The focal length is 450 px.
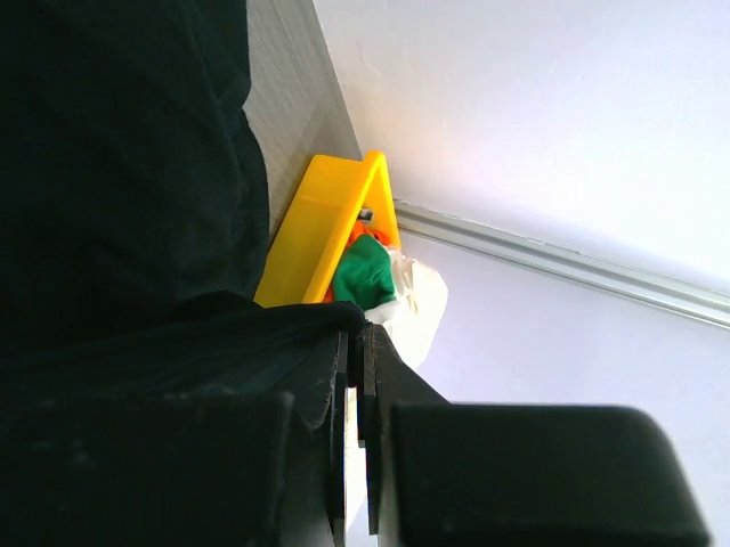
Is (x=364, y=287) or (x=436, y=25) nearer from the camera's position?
(x=436, y=25)

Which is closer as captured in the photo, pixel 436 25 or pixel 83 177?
pixel 83 177

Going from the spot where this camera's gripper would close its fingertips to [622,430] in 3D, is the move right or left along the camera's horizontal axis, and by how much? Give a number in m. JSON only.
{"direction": "right", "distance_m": 0.022}

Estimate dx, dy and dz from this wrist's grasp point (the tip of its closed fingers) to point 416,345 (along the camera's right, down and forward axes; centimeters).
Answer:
(5.0, 5.1, 27.6)

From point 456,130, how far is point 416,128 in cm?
4.2

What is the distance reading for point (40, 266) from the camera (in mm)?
180

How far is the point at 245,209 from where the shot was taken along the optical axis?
29.7 centimetres

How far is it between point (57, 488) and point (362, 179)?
34.7cm

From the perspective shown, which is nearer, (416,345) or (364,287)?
(364,287)

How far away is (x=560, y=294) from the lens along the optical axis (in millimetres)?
559

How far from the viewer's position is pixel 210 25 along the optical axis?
196mm

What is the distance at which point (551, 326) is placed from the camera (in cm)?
55.1

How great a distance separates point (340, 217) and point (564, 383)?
358mm

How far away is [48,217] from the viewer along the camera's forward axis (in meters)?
0.173

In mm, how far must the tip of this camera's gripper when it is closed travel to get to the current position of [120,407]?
117

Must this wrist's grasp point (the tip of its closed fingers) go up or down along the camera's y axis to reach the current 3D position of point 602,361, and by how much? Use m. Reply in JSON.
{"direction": "down", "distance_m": 0.088}

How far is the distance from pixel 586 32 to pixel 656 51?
4.0 centimetres

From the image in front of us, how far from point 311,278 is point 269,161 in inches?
3.69

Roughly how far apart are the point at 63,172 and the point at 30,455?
0.585 ft

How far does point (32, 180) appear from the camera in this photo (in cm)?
16.3

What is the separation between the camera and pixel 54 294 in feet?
0.624

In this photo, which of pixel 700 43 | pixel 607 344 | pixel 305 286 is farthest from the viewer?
pixel 607 344

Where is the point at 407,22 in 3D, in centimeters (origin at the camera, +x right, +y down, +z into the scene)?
(2.8, -17.4, 30.7)

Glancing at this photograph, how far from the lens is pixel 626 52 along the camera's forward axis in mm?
264

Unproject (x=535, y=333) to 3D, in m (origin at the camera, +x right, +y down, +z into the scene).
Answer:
(0.209, 0.075, 0.552)

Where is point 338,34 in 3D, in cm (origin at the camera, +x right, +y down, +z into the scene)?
(-2.2, -18.5, 34.4)

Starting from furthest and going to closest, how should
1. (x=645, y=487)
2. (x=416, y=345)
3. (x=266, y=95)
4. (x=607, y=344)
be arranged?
(x=607, y=344)
(x=416, y=345)
(x=266, y=95)
(x=645, y=487)
